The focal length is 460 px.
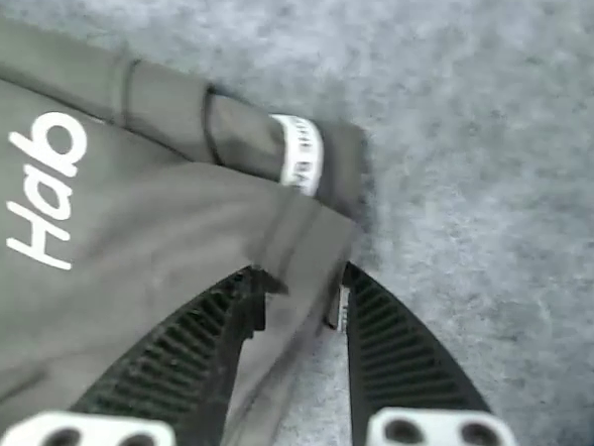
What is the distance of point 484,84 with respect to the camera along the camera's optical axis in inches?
4.93

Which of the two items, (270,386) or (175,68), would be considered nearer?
(175,68)

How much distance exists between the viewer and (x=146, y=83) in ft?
0.390

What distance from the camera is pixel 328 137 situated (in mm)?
131

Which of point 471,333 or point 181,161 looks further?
point 471,333

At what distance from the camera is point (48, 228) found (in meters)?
0.134

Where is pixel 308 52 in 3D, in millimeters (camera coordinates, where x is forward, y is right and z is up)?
(123, 3, 46)

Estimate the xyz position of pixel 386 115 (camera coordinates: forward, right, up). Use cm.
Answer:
(13.0, 2.5, 3.0)

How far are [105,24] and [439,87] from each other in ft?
0.299

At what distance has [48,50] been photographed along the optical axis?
0.118 meters

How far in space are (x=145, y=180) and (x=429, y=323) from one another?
4.23 inches

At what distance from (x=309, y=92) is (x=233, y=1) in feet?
0.099

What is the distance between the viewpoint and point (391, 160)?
136 millimetres

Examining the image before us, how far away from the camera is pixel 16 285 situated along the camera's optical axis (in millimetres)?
143

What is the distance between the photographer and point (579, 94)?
0.125 metres

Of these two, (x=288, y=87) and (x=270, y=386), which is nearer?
(x=288, y=87)

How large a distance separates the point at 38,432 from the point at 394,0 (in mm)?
119
